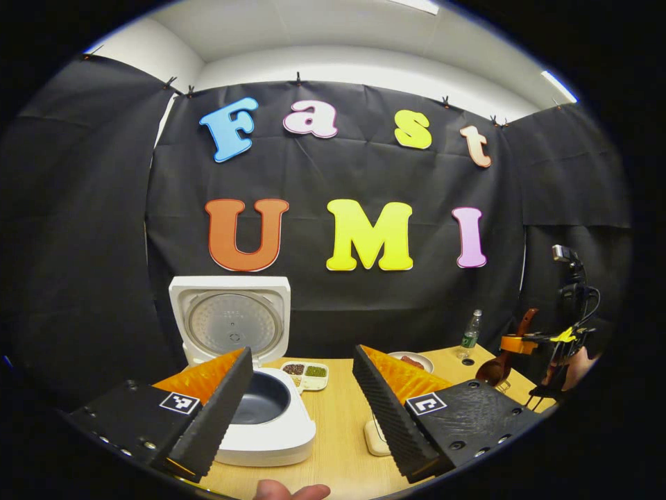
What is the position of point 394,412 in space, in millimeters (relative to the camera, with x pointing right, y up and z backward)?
(29, -78, -67)

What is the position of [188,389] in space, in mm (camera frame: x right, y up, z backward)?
(-67, -76, -69)

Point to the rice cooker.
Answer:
(267, 417)

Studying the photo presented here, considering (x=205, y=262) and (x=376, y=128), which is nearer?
(x=205, y=262)

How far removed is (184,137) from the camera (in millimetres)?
661

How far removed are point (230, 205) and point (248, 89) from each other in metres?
0.65

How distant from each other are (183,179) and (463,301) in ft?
4.30

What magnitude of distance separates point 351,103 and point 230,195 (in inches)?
27.16

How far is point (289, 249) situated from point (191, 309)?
0.48 meters

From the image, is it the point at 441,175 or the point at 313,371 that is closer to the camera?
the point at 313,371

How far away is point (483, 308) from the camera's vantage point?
2.830 feet

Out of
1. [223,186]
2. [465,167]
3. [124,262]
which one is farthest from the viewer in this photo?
[465,167]

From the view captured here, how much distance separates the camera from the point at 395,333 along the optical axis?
0.81 meters

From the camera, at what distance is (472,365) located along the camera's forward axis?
0.56m

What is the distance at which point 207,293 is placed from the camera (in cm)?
33.0

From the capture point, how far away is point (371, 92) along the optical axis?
2.529 feet

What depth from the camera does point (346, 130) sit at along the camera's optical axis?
78.3 cm

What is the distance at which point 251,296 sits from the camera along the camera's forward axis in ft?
1.20
